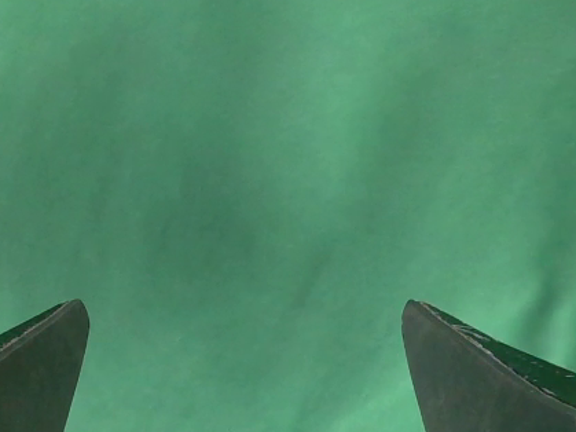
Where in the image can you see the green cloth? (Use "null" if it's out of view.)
<245, 120>
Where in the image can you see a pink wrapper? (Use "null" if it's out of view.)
null
